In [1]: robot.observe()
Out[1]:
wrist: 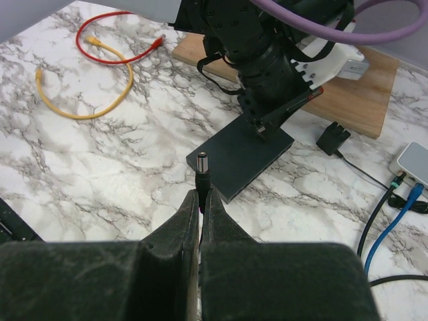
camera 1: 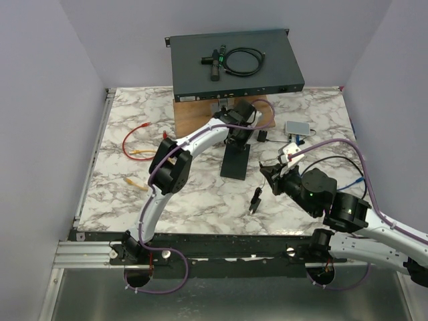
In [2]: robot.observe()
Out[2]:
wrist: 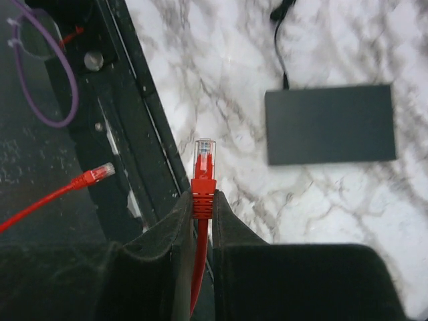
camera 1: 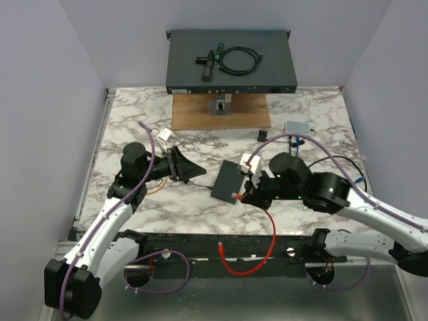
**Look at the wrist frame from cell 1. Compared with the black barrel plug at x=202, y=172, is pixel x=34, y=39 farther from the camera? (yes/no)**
Yes.

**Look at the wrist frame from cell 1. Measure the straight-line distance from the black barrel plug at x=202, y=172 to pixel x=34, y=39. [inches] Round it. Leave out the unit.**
26

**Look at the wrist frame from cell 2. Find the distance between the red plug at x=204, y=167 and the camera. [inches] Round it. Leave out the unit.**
6

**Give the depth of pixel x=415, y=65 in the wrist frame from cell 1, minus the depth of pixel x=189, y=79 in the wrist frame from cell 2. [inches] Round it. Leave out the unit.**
7

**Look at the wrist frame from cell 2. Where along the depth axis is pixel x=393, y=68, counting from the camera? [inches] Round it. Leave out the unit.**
14

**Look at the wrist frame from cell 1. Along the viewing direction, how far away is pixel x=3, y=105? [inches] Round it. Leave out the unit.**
20

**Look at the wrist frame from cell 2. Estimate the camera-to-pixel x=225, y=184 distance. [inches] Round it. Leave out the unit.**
15

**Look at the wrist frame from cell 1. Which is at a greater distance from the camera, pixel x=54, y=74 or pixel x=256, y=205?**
pixel x=54, y=74

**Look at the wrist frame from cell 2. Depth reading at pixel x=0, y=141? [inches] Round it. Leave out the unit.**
16

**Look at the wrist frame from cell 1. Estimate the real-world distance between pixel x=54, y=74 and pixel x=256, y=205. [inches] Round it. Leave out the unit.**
19

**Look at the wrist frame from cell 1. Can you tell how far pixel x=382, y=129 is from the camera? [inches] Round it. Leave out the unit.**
19

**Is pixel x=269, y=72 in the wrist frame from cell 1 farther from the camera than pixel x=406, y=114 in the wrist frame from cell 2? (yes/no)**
No.

